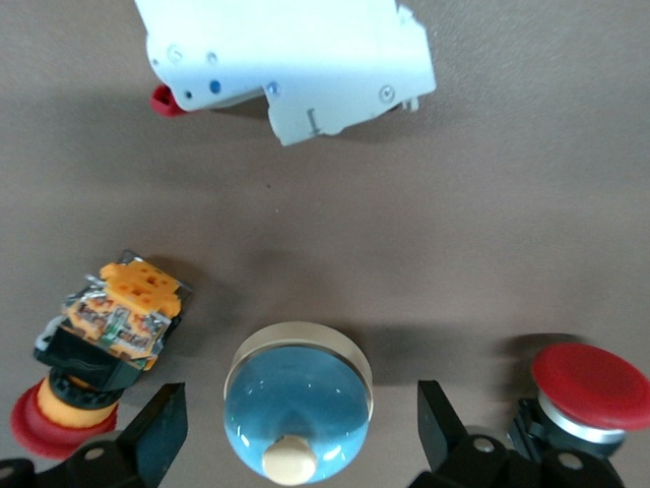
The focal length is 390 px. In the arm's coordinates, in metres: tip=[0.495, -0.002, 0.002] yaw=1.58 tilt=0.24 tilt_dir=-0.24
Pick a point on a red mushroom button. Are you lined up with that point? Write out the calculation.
Red mushroom button: at (588, 391)
Where the gripper would land: (301, 388)
Offset right in the picture ≈ 0.101 m
Offset up in the picture ≈ 0.018 m
Picture right, in the arm's axes = (cos(yaw), sin(yaw)) = (cos(1.58), sin(1.58)) = (-0.009, 1.000)
Picture up, in the arm's axes = (-sin(yaw), cos(yaw)) = (-1.000, -0.009)
Move = offset right × picture right + offset up × picture up = 0.101 × (-0.009, 1.000) + 0.018 × (-1.000, -0.009) = (-0.019, 0.101) m
Target = tip + move = (0.495, -0.002) + (-0.019, 0.101) = (0.476, 0.099) m
Distance to move = √((-0.019)² + 0.101²) = 0.103 m
Lined up (within 0.02 m)? 0.103 ≥ 0.02, so no
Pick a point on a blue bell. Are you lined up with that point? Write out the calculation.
Blue bell: at (297, 407)
Where the gripper would land: (301, 388)
Offset right in the picture ≈ 0.001 m
Offset up in the picture ≈ 0.009 m, after correcting for the viewing angle (in raw pixels, the point is below the landing spot)
Picture right, in the arm's axes = (cos(yaw), sin(yaw)) = (cos(1.58), sin(1.58)) = (-0.009, 1.000)
Picture up, in the arm's axes = (-sin(yaw), cos(yaw)) = (-1.000, -0.009)
Move = offset right × picture right + offset up × picture up = 0.001 × (-0.009, 1.000) + 0.009 × (-1.000, -0.009) = (-0.009, 0.001) m
Target = tip + move = (0.495, -0.002) + (-0.009, 0.001) = (0.486, -0.001) m
Distance to move = √((-0.009)² + 0.001²) = 0.009 m
Lined up (within 0.02 m)? 0.009 < 0.02, so yes
